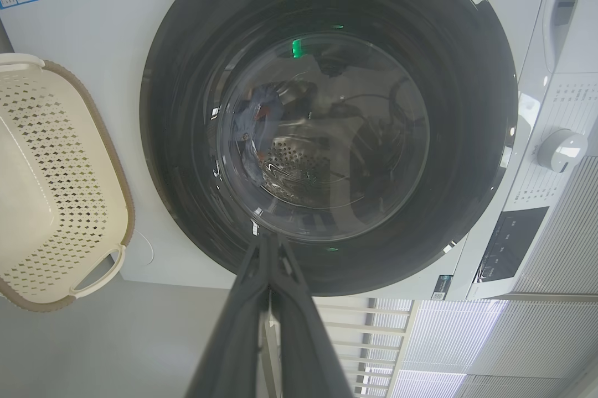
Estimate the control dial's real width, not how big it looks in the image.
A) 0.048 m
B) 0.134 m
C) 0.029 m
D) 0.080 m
A)
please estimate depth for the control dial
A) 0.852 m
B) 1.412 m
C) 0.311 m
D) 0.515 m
C)
